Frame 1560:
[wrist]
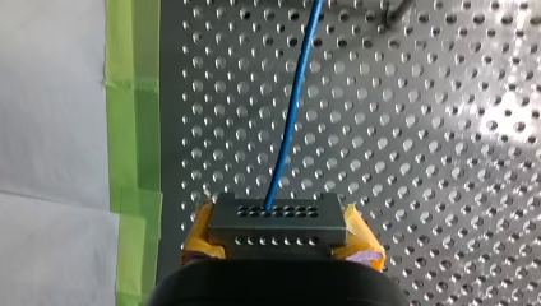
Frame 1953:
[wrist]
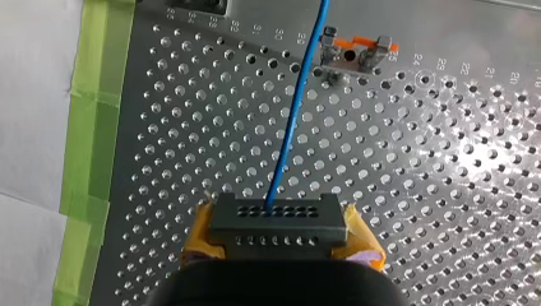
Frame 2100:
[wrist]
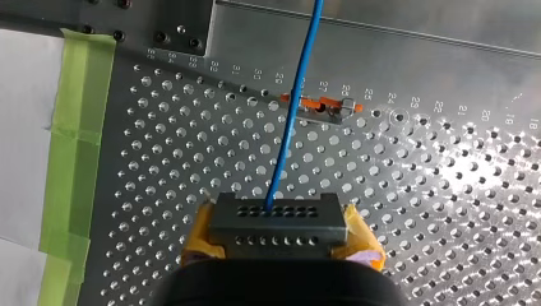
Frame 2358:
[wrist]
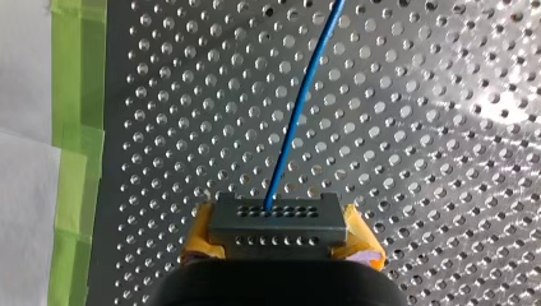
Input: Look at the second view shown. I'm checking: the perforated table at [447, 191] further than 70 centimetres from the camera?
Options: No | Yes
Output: No
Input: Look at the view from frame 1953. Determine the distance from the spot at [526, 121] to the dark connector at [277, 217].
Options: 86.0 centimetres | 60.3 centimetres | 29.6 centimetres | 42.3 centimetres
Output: 29.6 centimetres
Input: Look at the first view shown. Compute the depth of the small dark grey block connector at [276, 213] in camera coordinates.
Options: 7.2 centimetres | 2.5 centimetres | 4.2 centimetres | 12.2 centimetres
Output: 12.2 centimetres
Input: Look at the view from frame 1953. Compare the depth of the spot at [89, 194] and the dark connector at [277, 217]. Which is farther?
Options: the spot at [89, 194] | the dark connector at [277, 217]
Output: the spot at [89, 194]
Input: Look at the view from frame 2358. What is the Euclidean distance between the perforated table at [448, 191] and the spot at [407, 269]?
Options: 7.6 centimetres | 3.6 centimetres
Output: 7.6 centimetres
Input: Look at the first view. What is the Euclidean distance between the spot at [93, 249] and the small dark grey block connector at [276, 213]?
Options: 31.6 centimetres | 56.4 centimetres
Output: 31.6 centimetres
